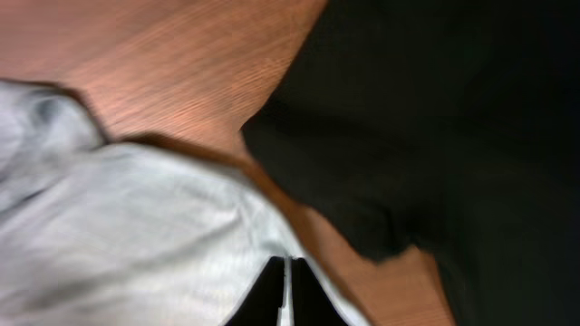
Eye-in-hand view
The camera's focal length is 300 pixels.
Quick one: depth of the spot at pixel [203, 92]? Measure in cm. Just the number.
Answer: 21
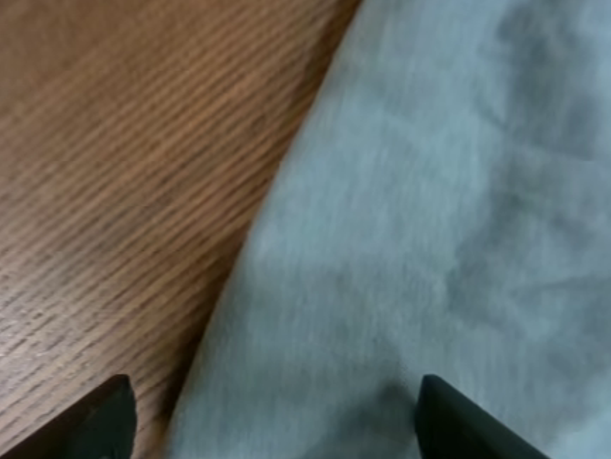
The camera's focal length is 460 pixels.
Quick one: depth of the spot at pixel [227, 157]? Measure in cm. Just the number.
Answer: 11
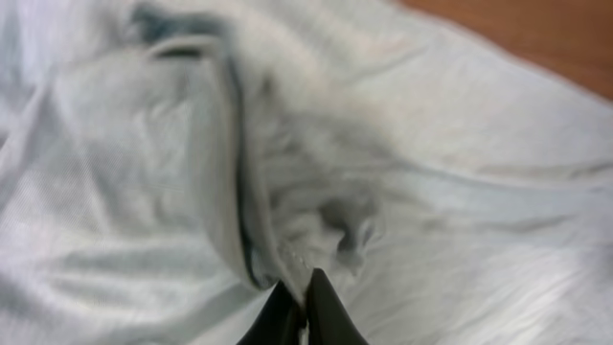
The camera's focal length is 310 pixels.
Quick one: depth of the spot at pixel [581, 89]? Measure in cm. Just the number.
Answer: 29
